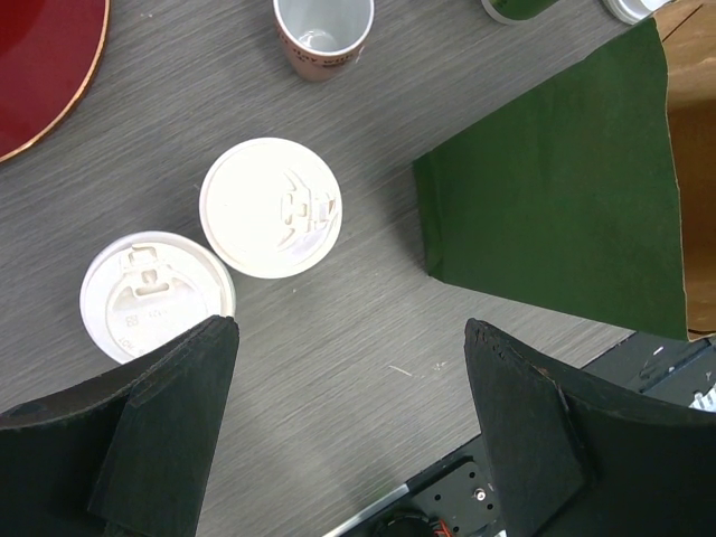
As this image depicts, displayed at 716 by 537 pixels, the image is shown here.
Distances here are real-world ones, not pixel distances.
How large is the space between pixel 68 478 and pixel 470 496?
17.61 inches

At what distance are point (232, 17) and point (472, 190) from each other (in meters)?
0.254

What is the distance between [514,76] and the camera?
412 millimetres

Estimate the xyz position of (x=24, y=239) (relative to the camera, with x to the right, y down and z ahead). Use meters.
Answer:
(-0.273, -0.025, 0.354)

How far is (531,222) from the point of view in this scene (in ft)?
0.744

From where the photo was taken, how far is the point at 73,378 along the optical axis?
36.9 centimetres

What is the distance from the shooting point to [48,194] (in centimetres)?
35.4

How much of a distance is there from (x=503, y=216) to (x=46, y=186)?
355 mm

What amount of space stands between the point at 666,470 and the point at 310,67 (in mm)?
334

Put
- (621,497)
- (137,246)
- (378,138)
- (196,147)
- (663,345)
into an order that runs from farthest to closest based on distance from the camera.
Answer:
(663,345), (378,138), (196,147), (137,246), (621,497)

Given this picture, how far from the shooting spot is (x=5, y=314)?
1.168 ft

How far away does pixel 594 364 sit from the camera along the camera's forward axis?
44.8 centimetres

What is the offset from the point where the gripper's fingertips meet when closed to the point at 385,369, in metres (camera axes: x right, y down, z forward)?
(0.028, 0.075, 0.264)

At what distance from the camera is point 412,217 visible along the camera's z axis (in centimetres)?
40.6

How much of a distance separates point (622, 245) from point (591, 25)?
0.363 meters

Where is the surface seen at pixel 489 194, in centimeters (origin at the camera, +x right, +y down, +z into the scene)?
(8.0, -4.7, 26.8)

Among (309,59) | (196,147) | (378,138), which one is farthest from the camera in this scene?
(378,138)

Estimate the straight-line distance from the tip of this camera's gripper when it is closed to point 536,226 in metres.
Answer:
0.126

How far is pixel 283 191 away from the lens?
276 mm

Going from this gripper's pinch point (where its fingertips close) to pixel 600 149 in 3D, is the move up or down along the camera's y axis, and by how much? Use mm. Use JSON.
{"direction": "up", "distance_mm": 66}

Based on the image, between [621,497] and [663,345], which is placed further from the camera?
[663,345]

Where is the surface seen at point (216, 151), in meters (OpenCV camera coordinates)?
(-0.122, -0.102, 0.373)

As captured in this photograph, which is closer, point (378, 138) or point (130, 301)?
point (130, 301)

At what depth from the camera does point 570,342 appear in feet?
1.454

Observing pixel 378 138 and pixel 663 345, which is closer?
pixel 378 138

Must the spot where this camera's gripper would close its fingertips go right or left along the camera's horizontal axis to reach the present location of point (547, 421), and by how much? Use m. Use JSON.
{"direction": "right", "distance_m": 0.040}

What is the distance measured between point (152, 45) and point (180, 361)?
0.354m
